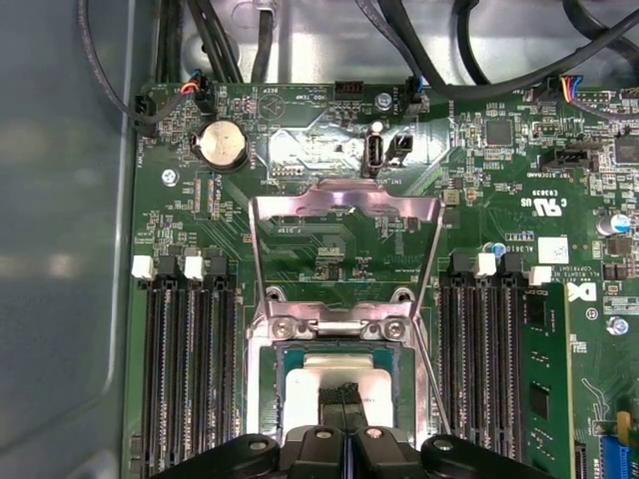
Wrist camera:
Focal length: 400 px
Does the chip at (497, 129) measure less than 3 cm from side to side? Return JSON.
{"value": true}

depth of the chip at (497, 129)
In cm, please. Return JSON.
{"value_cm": 17.7}

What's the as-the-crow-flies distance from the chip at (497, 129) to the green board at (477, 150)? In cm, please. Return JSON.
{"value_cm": 1.3}

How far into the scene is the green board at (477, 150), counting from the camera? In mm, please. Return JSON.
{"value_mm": 176}

